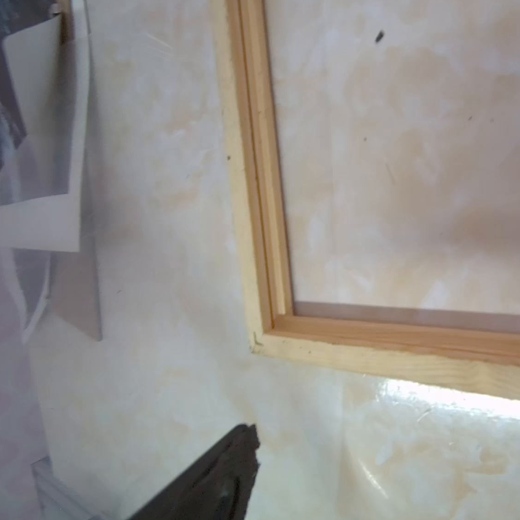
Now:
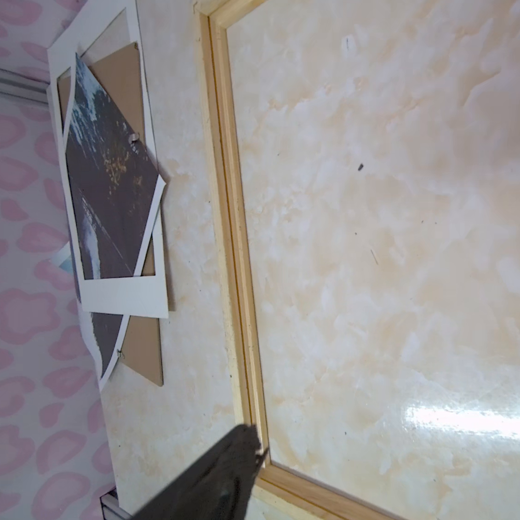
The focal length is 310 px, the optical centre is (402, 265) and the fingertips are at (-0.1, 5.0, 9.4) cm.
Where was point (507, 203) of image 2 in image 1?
out of view
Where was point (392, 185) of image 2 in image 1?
[427, 63]
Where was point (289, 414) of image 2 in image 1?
[258, 382]
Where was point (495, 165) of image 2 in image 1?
out of view
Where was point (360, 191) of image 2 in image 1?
[376, 75]
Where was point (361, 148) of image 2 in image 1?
[382, 8]
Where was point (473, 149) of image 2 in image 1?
out of view
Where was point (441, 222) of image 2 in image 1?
[501, 118]
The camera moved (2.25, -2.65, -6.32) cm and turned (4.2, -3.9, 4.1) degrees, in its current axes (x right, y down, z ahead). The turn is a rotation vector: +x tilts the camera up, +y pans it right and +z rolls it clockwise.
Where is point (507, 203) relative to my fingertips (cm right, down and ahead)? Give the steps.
Same point in image 1: out of view, so can't triangulate
Estimated depth ≈ 17.6 cm
Right of the camera ≈ 6.0 cm
Down from the camera ≈ -3.3 cm
From the fingertips = (right, down, depth) - fingertips = (6.0, -3.3, 17.6) - (-0.1, 5.0, 9.4) = (6.1, -8.3, 8.2) cm
Would closing now pinch that exact spot? no
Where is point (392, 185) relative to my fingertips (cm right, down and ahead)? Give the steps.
Same point in image 1: (427, 63)
Lens distortion: small
Without the rotation = (427, 63) rotated by (-4.2, 3.9, -4.1) degrees = (434, 91)
Shift in y = 91 - 185 = -94 px
Pixels from centre = 91 - 265 = -174 px
Depth = (focal length * move down - pixels from centre * move ahead) / shift = (310 * (-2.65) - (-174) * (-6.32)) / (-94) = (-821.5 - 1099.68) / (-94) = -1921.18 / (-94) = 20.4 cm
Right of the camera ≈ -0.6 cm
Down from the camera ≈ -5.0 cm
From the fingertips = (right, down, depth) - fingertips = (-0.6, -5.0, 20.4) - (-0.1, 5.0, 9.4) = (-0.5, -10.0, 11.0) cm
Would closing now pinch that exact spot? no
